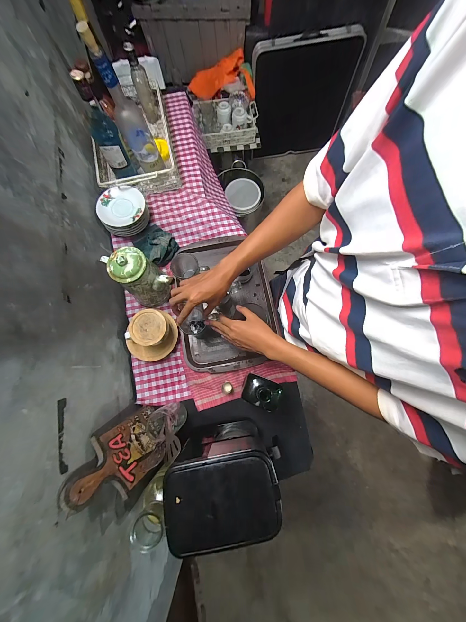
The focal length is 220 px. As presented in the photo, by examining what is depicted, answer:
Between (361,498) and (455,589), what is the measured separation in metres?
0.547

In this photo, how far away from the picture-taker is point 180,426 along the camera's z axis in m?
0.584

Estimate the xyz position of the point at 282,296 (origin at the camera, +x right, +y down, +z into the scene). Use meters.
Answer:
(0.119, -0.035, 0.514)

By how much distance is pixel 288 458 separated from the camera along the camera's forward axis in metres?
0.607

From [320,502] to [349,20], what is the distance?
8.474ft

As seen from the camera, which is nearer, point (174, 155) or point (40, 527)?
point (40, 527)

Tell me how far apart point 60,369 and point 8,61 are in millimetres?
672

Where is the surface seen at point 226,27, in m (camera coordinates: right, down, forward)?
(-0.034, -1.447, 1.105)

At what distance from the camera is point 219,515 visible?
366mm

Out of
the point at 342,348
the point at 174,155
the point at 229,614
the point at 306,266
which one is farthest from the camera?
the point at 229,614

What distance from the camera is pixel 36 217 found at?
17.72 inches

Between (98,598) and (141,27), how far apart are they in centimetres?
213.8

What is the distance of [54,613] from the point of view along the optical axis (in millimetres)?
320

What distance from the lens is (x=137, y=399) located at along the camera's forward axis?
2.122ft

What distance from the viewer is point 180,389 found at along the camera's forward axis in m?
0.660

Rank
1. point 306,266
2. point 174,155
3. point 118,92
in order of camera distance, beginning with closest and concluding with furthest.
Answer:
point 306,266, point 118,92, point 174,155

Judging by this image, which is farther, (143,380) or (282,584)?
(282,584)

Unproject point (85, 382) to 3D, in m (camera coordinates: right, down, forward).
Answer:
(-0.326, 0.159, 0.479)

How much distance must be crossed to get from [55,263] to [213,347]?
44.4 centimetres

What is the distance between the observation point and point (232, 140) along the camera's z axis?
47.94 inches

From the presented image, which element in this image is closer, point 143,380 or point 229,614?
point 143,380

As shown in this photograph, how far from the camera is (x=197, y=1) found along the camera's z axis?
1.059 meters

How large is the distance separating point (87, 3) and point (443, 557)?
3495 millimetres
